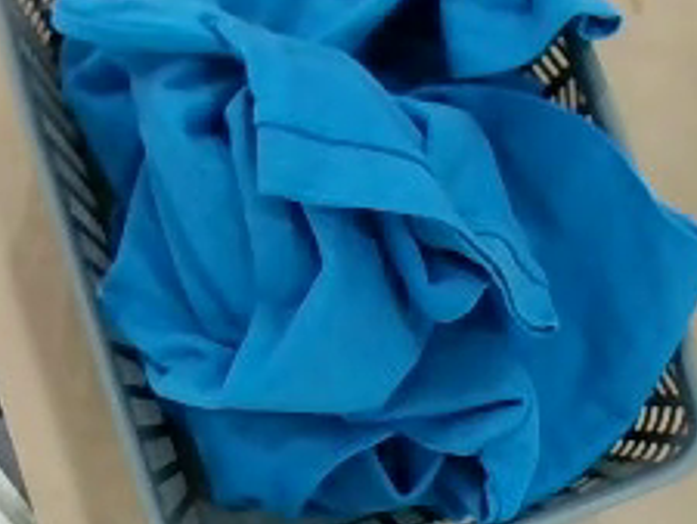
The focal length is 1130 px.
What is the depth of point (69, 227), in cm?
41.2
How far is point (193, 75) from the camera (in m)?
0.37
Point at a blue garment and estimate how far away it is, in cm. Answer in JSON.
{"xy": [363, 199], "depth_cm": 33.7}
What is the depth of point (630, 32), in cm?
54.8
